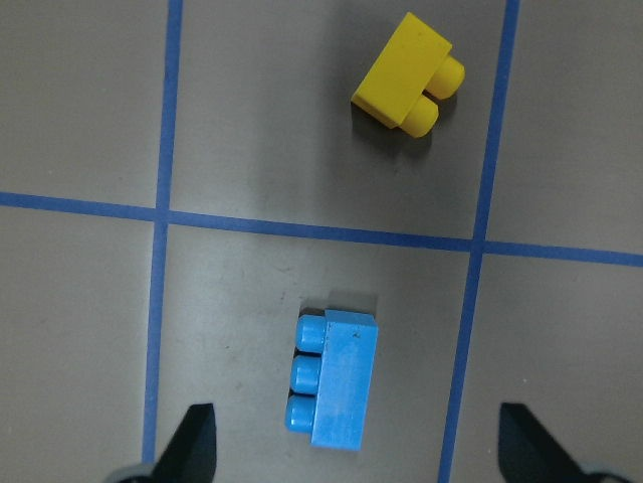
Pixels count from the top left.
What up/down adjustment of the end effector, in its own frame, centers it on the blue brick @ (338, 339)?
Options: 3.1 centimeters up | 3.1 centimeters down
3.1 centimeters down
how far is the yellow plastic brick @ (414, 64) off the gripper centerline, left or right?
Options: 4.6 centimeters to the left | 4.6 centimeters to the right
4.6 centimeters to the right
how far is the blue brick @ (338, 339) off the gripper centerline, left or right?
0.4 centimeters to the left
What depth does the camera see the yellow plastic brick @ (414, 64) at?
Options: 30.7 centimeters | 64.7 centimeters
30.7 centimeters
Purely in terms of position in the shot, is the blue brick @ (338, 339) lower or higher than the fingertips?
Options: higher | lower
higher
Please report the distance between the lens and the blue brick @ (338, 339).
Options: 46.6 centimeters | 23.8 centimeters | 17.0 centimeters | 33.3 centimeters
33.3 centimeters
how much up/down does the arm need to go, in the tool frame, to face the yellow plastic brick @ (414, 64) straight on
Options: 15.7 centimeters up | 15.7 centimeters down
15.7 centimeters up
